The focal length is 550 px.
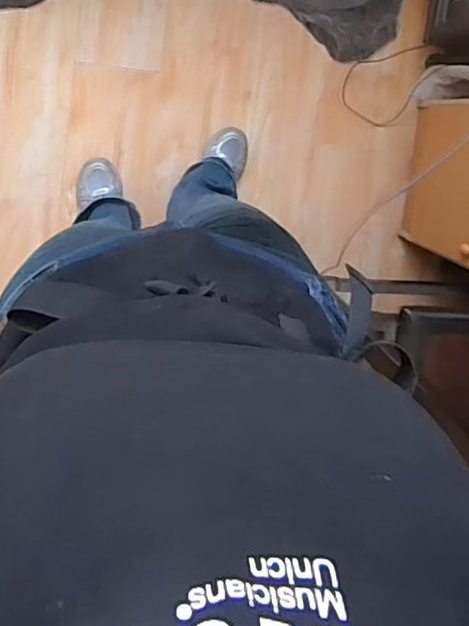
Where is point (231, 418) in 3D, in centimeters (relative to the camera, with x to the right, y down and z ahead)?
(-0.3, 3.6, 23.6)

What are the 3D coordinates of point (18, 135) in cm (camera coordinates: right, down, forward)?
(-49.0, -40.3, 114.2)

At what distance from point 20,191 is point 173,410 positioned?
3.667 ft

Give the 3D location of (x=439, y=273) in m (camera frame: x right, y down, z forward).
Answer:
(0.476, -0.119, 1.376)

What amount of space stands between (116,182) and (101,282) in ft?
2.88

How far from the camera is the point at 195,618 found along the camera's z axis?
0.19 meters

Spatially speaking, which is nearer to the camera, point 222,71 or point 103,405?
point 103,405

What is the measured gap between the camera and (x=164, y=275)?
1.280ft

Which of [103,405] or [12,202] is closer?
[103,405]

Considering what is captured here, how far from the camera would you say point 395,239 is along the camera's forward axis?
1385 mm

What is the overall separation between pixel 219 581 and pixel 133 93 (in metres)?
1.15

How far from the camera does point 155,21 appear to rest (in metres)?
1.10

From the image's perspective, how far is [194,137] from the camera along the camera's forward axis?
1212 millimetres

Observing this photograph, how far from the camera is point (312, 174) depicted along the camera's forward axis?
128.9 cm

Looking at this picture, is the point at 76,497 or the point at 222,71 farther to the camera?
the point at 222,71

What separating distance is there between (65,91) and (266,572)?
1156 millimetres

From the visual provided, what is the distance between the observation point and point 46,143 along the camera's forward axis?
115.9cm

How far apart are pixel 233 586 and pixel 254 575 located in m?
0.01

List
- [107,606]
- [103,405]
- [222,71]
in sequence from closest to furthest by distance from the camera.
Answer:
[107,606] < [103,405] < [222,71]

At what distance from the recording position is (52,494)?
0.20 metres

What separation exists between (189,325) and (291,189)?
1.02m

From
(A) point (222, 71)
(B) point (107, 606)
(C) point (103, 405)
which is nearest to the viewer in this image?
(B) point (107, 606)

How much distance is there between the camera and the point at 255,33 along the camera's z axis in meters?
1.15
